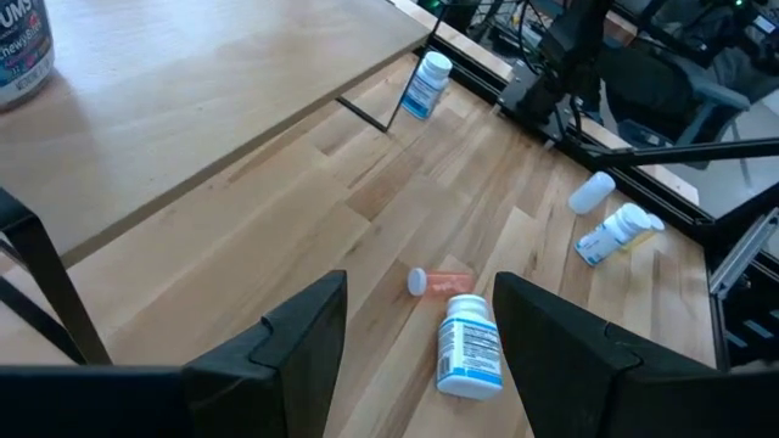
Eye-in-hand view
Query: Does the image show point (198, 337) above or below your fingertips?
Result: below
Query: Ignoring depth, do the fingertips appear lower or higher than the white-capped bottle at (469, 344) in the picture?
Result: higher
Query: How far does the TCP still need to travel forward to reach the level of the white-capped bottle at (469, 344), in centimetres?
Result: 18.5
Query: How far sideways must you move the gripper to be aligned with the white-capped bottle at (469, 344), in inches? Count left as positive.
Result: -2.2
